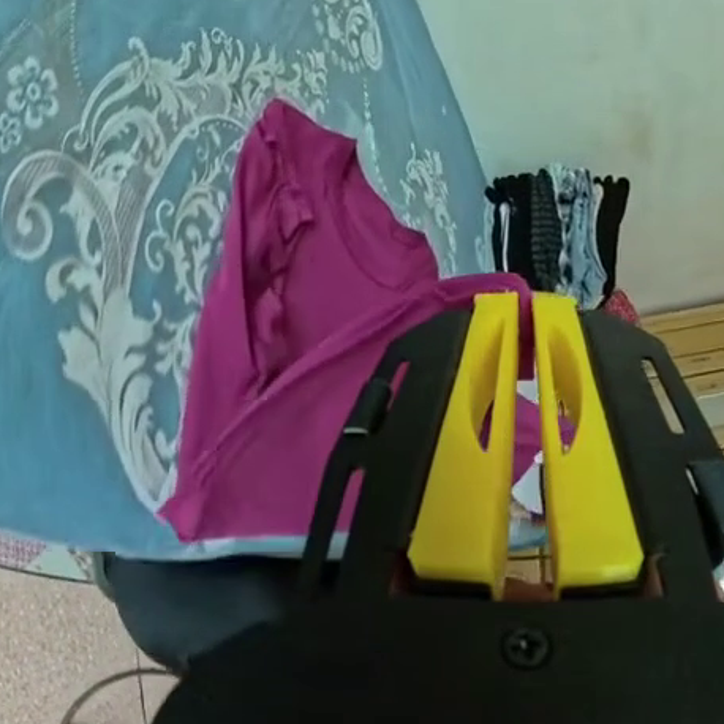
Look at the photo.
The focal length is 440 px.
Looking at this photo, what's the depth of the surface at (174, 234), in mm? 438 millimetres
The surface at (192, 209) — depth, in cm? 45.9 centimetres
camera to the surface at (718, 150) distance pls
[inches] 53.0 inches
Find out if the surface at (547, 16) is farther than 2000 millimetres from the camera No
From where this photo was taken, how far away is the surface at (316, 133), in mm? 637 millimetres
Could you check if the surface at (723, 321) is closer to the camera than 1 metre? No
